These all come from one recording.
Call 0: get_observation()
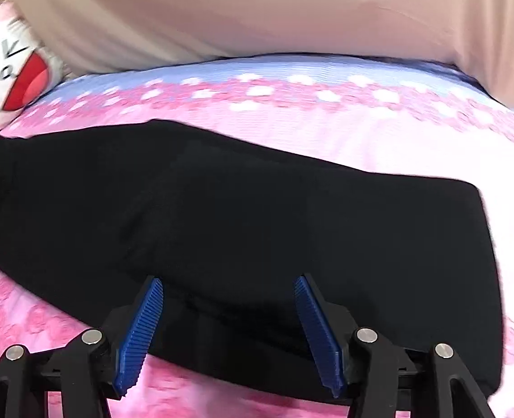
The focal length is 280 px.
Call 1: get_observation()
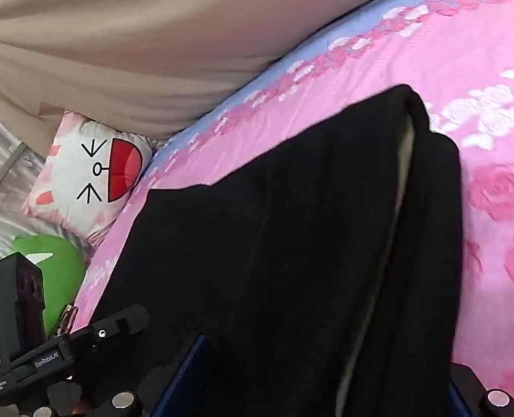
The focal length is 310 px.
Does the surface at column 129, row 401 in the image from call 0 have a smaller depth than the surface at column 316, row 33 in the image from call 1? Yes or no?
yes
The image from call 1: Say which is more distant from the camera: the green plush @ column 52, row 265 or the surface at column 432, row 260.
the green plush @ column 52, row 265
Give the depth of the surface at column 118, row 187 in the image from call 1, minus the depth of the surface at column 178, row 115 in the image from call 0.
0.498 m
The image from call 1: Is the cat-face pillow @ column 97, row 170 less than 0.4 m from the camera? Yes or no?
no
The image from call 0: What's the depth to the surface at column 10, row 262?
0.186 m
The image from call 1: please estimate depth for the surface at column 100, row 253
0.752 m
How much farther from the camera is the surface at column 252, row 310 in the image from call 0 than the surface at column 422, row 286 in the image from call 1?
0.056 m
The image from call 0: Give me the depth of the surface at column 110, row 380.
0.056 m
